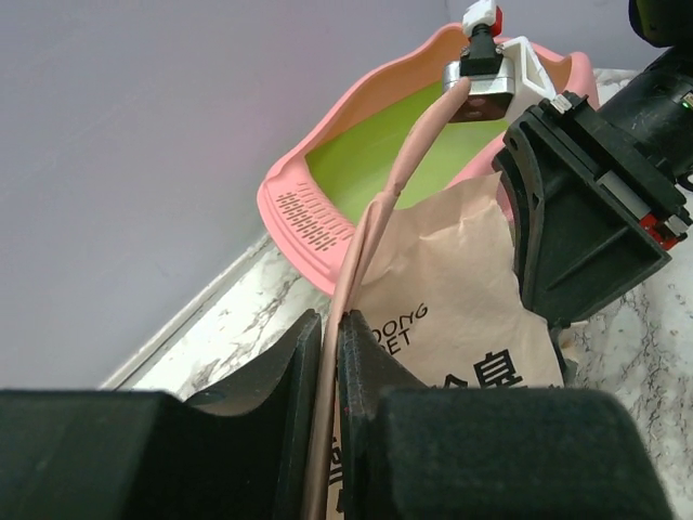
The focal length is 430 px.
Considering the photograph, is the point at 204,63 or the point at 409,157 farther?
the point at 204,63

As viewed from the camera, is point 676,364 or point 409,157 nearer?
point 409,157

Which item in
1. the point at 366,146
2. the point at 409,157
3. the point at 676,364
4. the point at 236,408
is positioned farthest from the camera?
the point at 366,146

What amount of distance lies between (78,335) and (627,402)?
540mm

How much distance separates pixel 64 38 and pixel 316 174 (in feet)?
0.968

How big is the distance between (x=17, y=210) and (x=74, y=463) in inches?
18.29

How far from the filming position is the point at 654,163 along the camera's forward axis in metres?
0.209

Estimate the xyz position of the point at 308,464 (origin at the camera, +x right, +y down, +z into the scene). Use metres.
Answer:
(-0.010, 0.048, 0.103)

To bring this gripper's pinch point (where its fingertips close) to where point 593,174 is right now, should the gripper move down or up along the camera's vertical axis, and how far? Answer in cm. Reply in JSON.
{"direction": "up", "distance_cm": 6.3}

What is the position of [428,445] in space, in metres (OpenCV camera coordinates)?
(0.006, 0.013, 0.031)

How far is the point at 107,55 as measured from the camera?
401 millimetres

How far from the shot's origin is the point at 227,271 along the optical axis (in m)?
0.579

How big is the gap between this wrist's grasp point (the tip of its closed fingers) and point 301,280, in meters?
0.378

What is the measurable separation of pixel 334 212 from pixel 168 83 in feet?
0.737

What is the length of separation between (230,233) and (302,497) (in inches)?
19.95

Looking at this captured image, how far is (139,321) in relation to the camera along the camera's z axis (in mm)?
517

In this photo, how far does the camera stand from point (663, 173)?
0.209m

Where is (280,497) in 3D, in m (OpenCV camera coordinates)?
(-0.012, 0.040, 0.072)

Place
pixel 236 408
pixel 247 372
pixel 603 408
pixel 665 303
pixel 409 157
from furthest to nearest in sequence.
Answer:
pixel 665 303 → pixel 409 157 → pixel 247 372 → pixel 236 408 → pixel 603 408

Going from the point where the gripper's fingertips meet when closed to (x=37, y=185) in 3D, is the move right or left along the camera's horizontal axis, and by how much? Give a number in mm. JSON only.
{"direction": "left", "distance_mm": 287}

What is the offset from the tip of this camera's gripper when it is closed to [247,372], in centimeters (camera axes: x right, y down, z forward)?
(-1.4, 0.4, -6.1)

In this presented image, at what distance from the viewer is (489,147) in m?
0.361

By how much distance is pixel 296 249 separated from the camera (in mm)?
428

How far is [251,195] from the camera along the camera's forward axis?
580mm

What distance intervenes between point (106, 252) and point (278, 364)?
0.448 meters

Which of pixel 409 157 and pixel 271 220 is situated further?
pixel 271 220

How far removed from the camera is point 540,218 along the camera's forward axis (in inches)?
8.56
